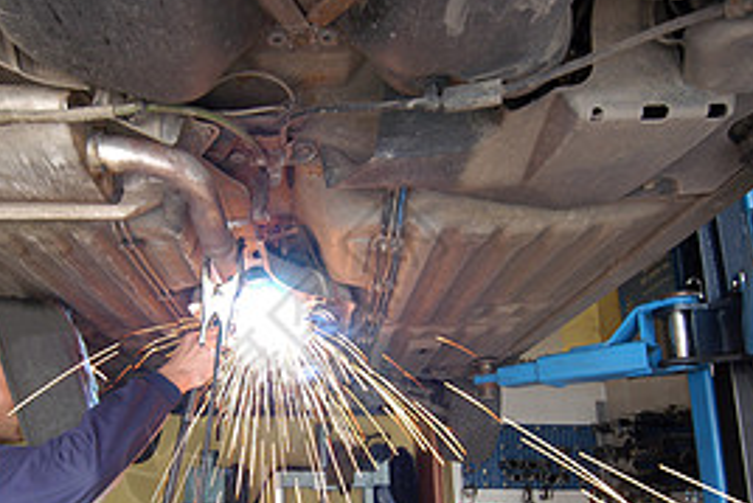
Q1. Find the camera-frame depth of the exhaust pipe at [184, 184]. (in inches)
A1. It's about 55.3 inches away.

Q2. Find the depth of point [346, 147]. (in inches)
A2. It's about 56.7 inches away.

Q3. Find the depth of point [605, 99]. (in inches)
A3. It's about 50.0 inches away.

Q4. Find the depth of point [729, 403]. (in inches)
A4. It's about 70.7 inches away.

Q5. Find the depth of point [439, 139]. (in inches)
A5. It's about 54.8 inches away.

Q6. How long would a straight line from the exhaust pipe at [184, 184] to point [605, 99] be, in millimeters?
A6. Somewhere around 772 millimeters.

